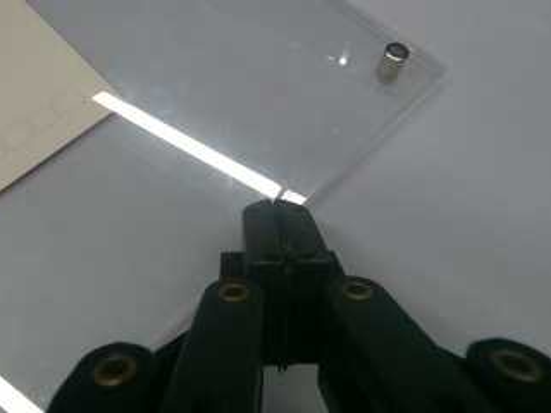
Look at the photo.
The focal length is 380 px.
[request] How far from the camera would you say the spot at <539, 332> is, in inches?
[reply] 4.7 inches.
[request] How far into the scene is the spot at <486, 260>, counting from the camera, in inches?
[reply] 5.0 inches.
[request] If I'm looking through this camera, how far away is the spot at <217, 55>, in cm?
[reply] 15.0 centimeters.
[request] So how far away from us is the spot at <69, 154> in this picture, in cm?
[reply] 12.7 centimeters.
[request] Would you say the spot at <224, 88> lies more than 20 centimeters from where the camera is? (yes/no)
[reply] No.
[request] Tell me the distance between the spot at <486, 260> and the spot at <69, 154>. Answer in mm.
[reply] 145 millimeters.
